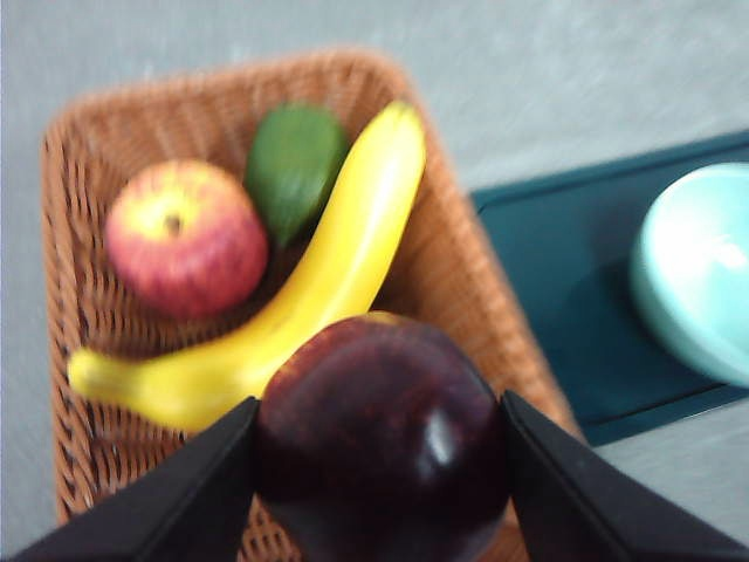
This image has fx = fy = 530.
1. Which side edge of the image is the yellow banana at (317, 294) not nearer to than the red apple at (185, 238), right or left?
Left.
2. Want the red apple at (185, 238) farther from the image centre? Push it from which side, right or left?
Right.
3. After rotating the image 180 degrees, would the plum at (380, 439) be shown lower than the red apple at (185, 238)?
No.
